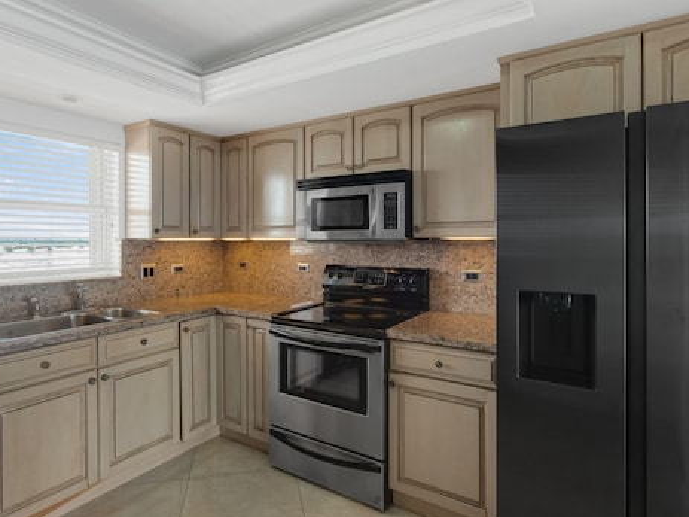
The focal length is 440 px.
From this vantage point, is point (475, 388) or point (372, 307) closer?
point (475, 388)

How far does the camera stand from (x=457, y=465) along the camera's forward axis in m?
2.13

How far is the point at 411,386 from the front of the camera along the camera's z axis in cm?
222

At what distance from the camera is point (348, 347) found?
2.34 metres

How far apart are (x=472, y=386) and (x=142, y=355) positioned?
5.99 ft

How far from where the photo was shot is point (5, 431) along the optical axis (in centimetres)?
196

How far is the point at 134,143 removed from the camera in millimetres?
3024

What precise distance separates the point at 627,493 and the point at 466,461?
2.47 feet

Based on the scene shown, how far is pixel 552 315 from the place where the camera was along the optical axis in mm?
1588

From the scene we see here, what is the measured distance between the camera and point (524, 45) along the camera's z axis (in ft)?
5.97

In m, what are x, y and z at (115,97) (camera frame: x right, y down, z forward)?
(-1.32, -0.93, 2.45)

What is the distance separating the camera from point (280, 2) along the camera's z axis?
188cm

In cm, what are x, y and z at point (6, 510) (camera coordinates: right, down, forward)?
(-153, 113, 199)

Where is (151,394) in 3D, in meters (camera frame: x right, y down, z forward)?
(-1.15, 0.80, 2.61)

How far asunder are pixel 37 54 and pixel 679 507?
114 inches

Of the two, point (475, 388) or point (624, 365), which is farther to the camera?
point (475, 388)

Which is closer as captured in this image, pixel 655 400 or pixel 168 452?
pixel 655 400

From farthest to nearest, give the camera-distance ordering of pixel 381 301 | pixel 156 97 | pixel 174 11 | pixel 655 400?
pixel 381 301, pixel 156 97, pixel 174 11, pixel 655 400

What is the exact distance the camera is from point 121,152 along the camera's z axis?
10.1ft

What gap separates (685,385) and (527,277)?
1.73 feet

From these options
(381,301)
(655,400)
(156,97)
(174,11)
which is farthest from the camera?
(381,301)

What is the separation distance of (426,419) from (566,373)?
820 millimetres

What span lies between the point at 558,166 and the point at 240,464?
2442 mm
